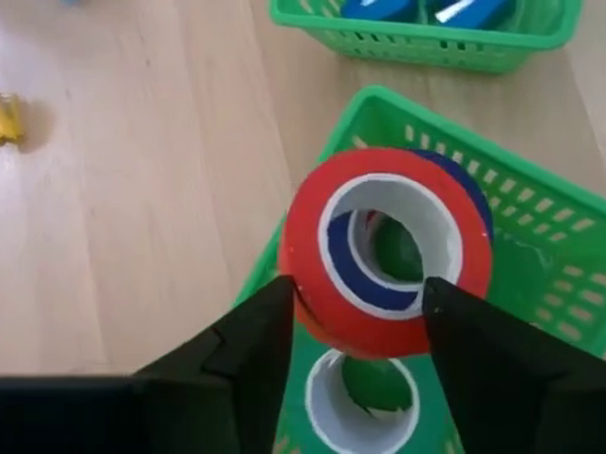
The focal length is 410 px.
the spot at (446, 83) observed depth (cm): 19.4
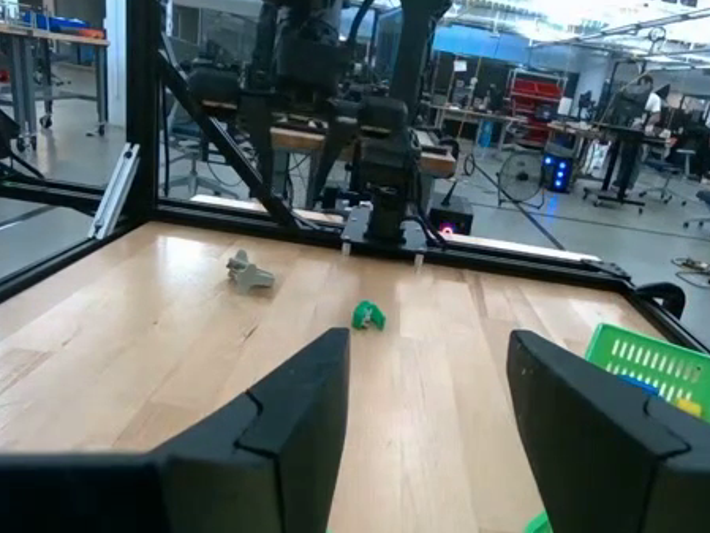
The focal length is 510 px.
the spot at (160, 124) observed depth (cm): 73.5
